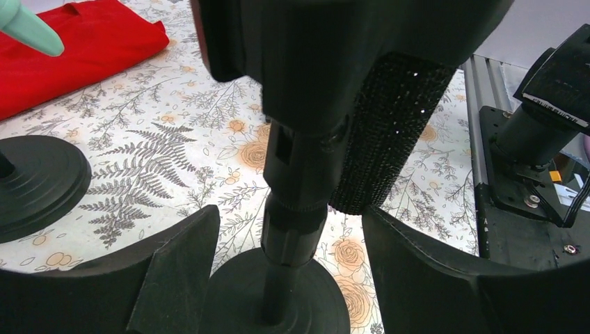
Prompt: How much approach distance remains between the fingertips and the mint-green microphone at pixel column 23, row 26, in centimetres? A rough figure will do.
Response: 12 cm

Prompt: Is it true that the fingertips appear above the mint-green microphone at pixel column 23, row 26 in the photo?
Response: no

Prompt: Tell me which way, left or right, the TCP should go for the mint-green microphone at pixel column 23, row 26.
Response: left

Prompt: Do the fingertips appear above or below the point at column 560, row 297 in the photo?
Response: above

